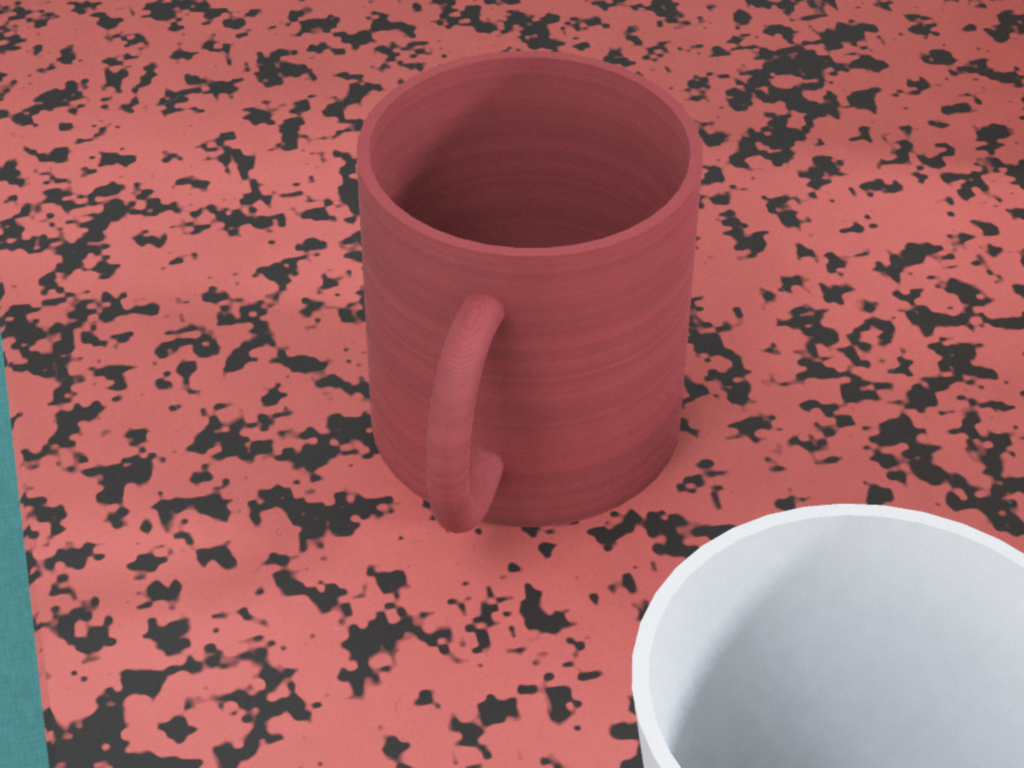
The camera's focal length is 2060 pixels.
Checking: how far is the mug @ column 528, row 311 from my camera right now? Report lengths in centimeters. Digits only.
48.0

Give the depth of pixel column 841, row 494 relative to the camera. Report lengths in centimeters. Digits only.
53.9

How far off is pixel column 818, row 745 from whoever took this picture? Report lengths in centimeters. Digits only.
43.5

